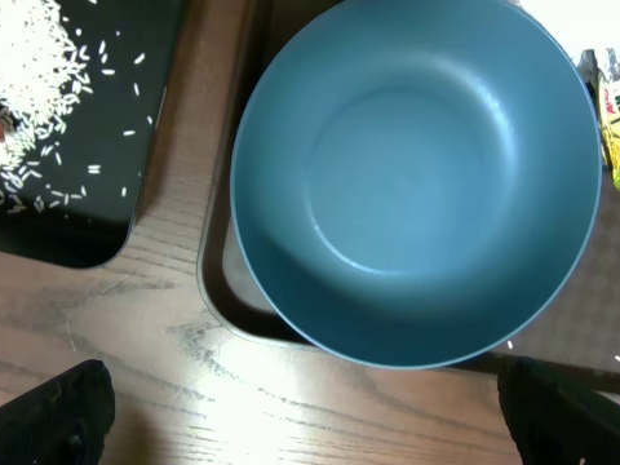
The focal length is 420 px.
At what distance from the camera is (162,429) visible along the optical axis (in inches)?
11.07

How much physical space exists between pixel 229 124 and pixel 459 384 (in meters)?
0.24

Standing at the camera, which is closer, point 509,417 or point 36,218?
point 509,417

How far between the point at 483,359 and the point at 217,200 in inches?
8.42

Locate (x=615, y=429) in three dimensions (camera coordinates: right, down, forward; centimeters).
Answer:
(4.5, 2.9, 6.1)

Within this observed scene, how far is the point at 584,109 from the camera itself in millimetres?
224

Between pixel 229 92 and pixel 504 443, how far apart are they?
318 mm

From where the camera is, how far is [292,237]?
0.26 metres

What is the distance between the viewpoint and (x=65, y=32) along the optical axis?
228 mm

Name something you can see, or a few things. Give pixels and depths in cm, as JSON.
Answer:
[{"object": "dark blue plate", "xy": [417, 181], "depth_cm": 26.6}, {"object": "black tray", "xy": [100, 221], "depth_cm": 24.8}]

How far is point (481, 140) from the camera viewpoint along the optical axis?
265 mm

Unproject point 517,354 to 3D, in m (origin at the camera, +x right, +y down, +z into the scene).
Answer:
(0.149, 0.088, 0.301)

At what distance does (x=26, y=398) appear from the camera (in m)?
0.07

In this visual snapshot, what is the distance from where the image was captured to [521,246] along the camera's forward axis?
0.26 metres

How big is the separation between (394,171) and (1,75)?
0.757 feet

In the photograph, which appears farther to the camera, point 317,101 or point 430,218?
point 430,218

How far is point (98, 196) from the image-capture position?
9.67 inches
